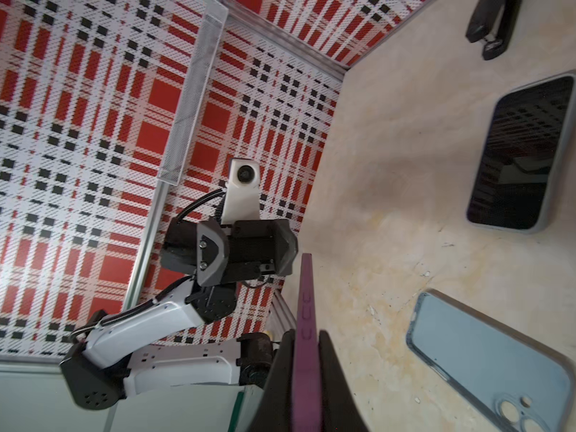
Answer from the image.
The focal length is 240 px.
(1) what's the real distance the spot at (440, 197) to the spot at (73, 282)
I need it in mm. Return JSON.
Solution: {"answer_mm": 886}
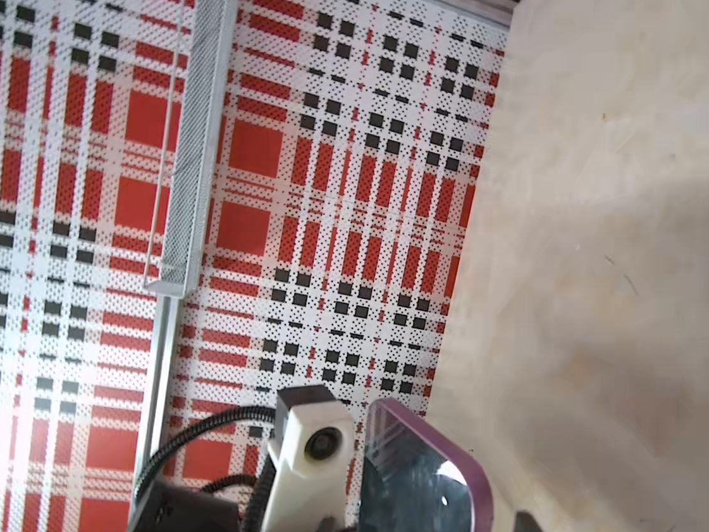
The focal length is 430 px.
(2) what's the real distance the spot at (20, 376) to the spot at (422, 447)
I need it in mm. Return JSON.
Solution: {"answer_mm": 770}
